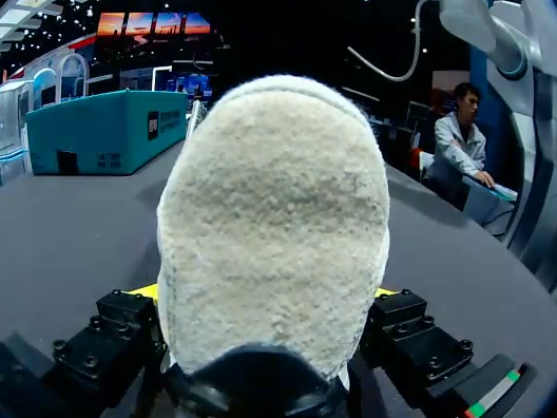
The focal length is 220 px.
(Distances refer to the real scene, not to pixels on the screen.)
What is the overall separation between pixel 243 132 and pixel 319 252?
3.4cm

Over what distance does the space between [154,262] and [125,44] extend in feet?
19.64

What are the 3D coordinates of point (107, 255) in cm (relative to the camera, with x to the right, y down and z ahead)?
(-14.5, 4.1, 14.6)

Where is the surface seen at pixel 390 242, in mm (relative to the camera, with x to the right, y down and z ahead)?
(123, 37, 221)

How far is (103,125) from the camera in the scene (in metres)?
0.26

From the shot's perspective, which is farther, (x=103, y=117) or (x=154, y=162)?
(x=154, y=162)

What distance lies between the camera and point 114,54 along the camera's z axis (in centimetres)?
320.9

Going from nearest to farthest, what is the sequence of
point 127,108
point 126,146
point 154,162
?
point 127,108 < point 126,146 < point 154,162

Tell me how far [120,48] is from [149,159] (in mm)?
5735

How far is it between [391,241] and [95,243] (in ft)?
0.99

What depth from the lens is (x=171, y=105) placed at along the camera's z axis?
0.45 metres

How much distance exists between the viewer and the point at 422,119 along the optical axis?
6.261ft

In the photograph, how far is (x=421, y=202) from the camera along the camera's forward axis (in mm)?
346

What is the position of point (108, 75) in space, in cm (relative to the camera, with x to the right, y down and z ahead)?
(-405.6, -316.6, 342.9)

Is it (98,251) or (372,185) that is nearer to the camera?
(372,185)

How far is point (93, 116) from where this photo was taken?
9.68 inches

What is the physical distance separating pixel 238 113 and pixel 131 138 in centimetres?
34.4

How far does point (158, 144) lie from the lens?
0.41 metres

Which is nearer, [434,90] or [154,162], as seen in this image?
[154,162]

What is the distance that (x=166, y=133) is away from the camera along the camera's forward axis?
45.0 cm

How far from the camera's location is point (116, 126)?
0.871 feet

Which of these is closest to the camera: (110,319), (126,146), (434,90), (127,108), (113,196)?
(110,319)

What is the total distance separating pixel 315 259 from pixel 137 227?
20.3 cm
